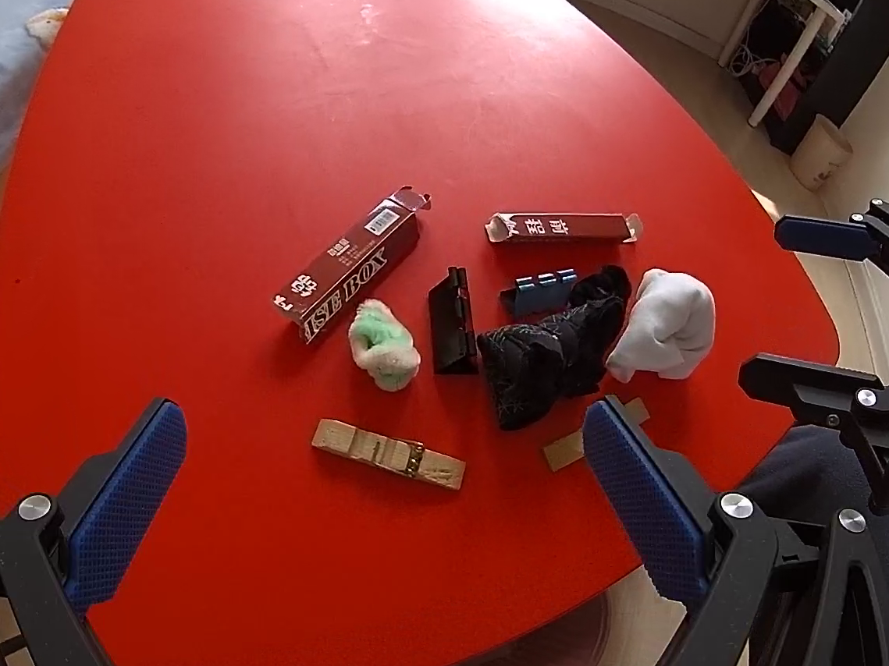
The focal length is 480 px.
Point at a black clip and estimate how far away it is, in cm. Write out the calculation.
Pixel: (452, 323)
Edge pixels: (445, 275), (457, 374)
Size in pixels = sqrt((457 - 445)**2 + (374 - 275)**2) = 100 px
True size ~ 4.2 cm
Distance from the camera = focal length * true size / size in pixels = 480 * 4.2 / 100 = 20.2 cm
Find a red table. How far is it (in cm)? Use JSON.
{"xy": [302, 95], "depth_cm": 29.2}
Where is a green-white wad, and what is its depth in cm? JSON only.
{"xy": [384, 342], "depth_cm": 18.4}
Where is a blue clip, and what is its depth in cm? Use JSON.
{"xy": [540, 290], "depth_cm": 20.9}
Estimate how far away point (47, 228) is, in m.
0.213
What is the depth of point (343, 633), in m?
0.135
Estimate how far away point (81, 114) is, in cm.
26.6
